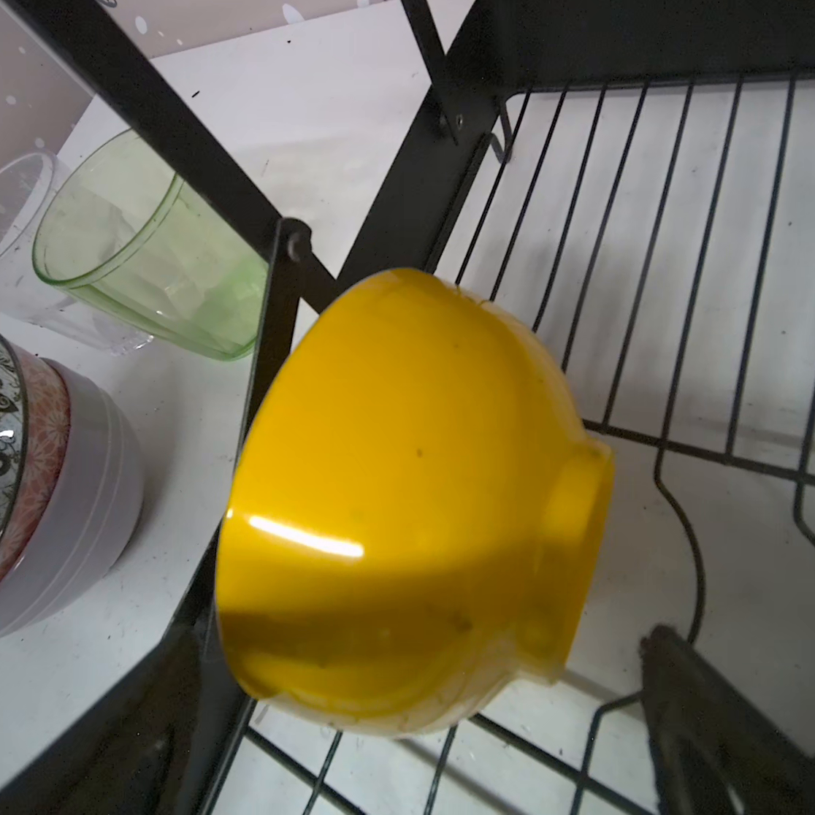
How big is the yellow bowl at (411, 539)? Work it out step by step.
Actual size ≈ 7.2 cm
Edges: (242, 458), (594, 565)
Apparent size = √((594 - 242)² + (565 - 458)²) = 368 px
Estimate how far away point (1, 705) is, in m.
0.239
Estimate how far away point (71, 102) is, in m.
0.554
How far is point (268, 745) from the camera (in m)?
0.180
